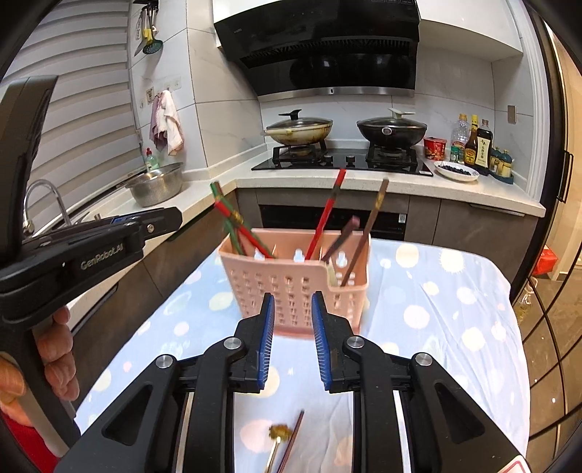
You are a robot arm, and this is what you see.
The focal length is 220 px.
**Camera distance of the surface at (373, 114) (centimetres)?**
103.9 centimetres

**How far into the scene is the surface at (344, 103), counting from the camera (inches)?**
41.7 inches

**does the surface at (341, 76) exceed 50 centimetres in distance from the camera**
Yes

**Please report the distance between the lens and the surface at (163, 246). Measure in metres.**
0.599 metres

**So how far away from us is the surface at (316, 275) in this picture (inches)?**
9.7 inches

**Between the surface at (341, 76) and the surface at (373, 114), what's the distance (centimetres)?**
28.2 centimetres

